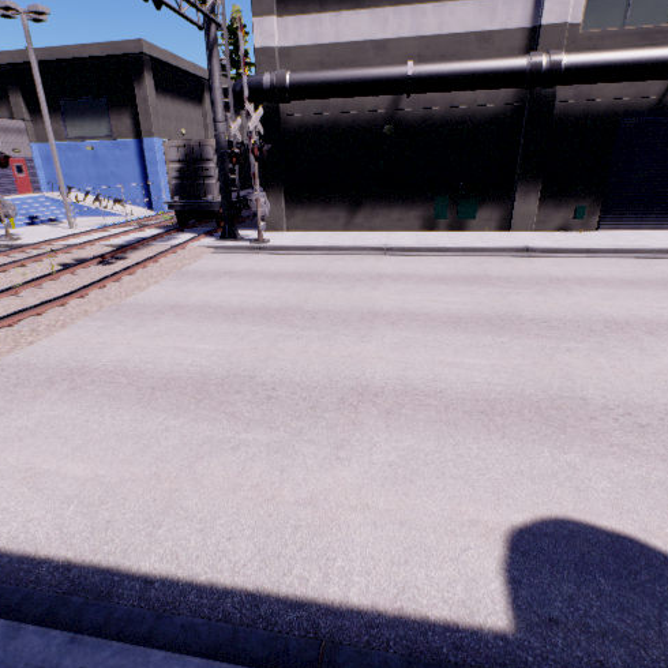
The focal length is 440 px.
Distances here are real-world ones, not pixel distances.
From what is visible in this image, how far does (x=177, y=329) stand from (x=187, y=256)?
7.63 meters

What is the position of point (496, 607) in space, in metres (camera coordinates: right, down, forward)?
(1.28, 2.16, 3.47)

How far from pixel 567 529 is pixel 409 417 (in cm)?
227

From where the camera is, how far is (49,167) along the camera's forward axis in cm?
3261

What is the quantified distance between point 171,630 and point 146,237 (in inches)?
714

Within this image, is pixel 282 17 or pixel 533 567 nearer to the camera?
pixel 533 567

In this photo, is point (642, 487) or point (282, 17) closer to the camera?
point (642, 487)

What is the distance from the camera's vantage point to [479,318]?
9888mm

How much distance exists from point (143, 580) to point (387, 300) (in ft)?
28.5

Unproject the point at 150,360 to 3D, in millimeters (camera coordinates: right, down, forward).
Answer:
(-3376, 494, 7795)

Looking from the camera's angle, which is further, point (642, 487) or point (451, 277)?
point (451, 277)

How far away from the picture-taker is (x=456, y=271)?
1400cm

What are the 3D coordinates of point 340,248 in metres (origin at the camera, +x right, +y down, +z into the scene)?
(0.20, -3.29, 17.09)

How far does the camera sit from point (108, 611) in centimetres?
325

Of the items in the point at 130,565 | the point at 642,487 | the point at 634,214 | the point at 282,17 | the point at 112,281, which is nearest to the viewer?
the point at 130,565

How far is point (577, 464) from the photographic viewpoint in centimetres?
516

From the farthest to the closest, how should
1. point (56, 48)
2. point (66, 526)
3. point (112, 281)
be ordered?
point (56, 48) > point (112, 281) > point (66, 526)

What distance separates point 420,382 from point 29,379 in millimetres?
6545

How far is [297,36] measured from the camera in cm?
1818

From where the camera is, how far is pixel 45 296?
11419 millimetres

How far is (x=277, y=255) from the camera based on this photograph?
1685 centimetres

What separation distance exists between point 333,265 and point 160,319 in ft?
22.6

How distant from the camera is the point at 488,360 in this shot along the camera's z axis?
7.81 meters
